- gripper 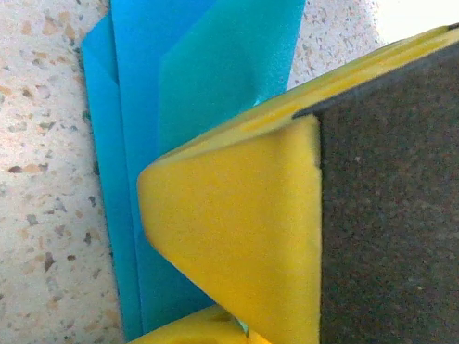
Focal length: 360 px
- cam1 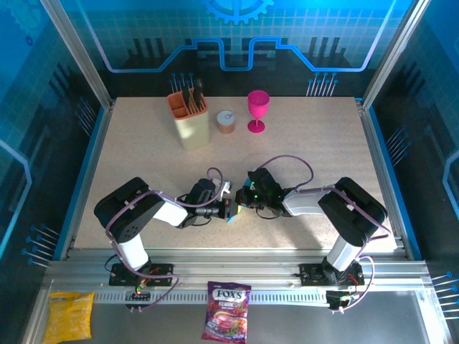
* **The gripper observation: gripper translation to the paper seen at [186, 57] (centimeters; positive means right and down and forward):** -1.7, -5.9, 3.8
